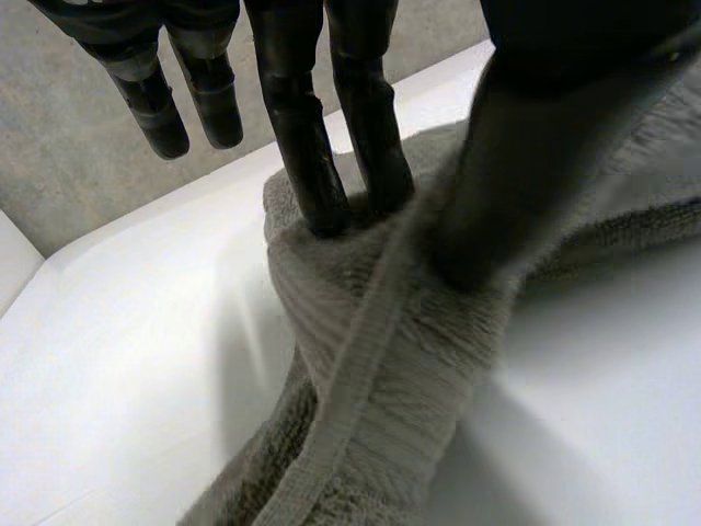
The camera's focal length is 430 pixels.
between the surface at 110,438 and the surface at 2,326 which is further from camera
the surface at 2,326
From where the camera sits, does the surface at 108,432 lie nearer than the surface at 190,121? (Y/N)
Y
Give me the depth of the surface at 49,117. A rough figure will do.
around 0.56 m
Give me the depth of the surface at 336,134. A rough figure will do.
around 0.57 m
How far from the camera would you say the surface at 450,95 is? A rough figure will do.
around 0.52 m
Estimate the real-world distance between the surface at 2,326 and the surface at 108,432. A rough figure will do.
around 0.31 m
